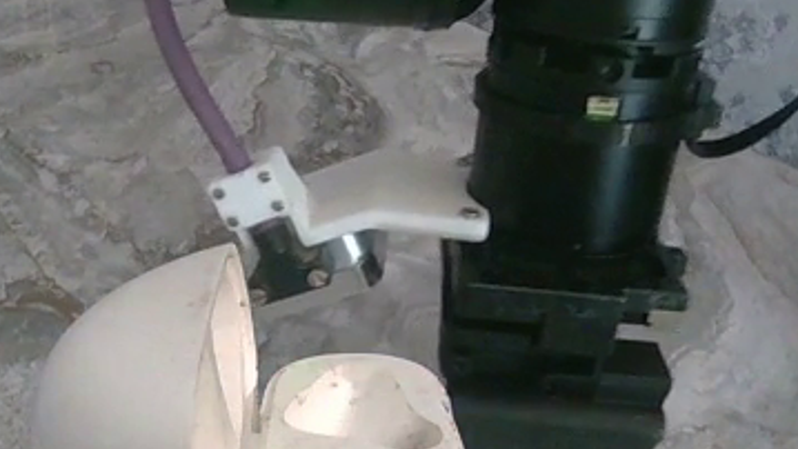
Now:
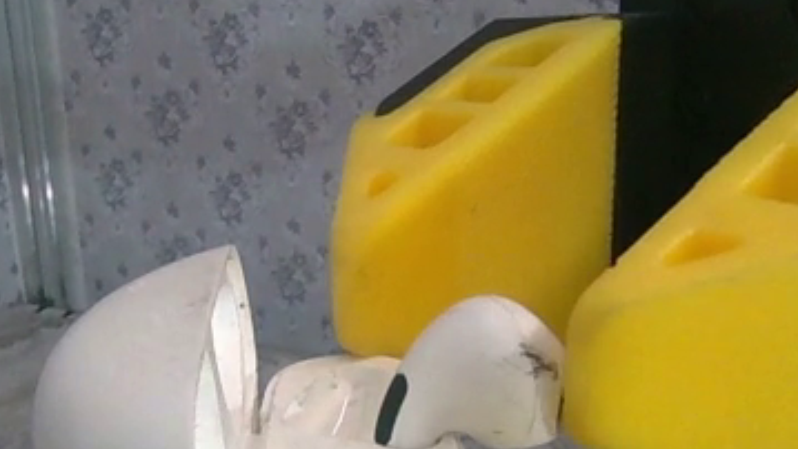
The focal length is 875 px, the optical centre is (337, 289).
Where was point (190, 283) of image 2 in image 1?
moved
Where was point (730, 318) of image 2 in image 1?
out of view
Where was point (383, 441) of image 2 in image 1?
moved
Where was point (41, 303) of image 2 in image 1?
out of view
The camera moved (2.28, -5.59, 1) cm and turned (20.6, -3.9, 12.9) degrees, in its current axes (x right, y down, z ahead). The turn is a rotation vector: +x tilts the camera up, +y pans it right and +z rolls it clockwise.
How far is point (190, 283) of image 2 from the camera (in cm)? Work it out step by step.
Same point in image 1: it moved, so can't triangulate
Depth ≈ 7.5 cm
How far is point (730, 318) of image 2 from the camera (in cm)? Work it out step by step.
Same point in image 1: out of view, so can't triangulate
Depth ≈ 6.8 cm
